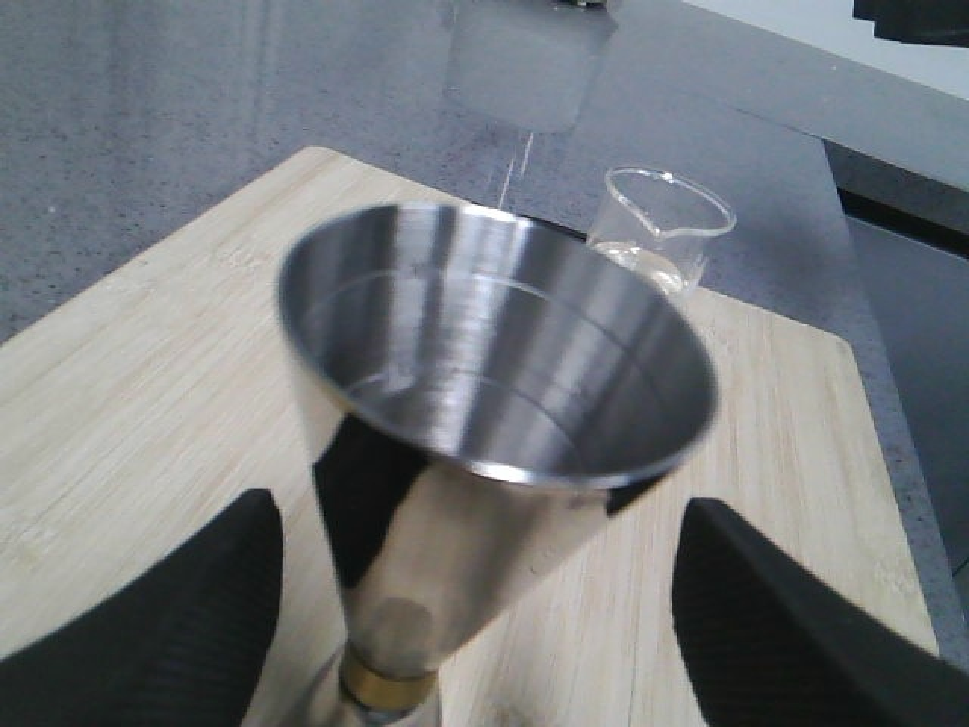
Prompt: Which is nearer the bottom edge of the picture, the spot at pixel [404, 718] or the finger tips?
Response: The spot at pixel [404, 718] is nearer the bottom of the picture than the finger tips.

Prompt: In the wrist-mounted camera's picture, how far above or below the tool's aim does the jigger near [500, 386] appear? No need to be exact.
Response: Around 29mm up, I think.

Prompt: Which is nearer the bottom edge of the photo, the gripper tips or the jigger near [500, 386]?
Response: The gripper tips are nearer the bottom of the photo than the jigger near [500, 386].

